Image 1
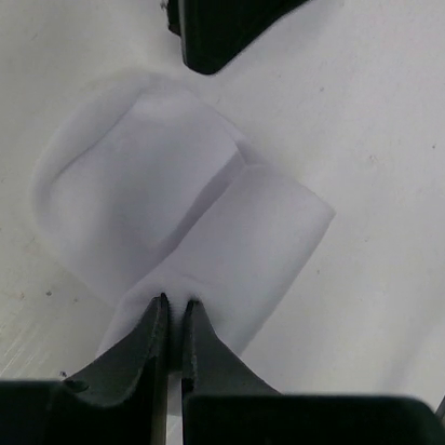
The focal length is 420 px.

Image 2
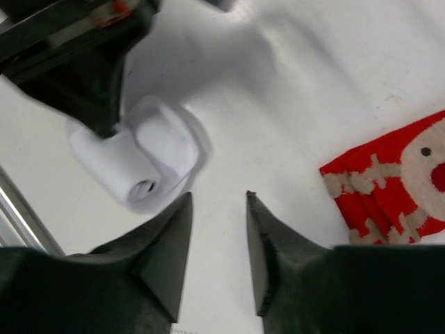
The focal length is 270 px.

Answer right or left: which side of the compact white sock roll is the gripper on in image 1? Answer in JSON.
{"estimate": "right"}

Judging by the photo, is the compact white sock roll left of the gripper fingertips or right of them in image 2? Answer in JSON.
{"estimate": "left"}

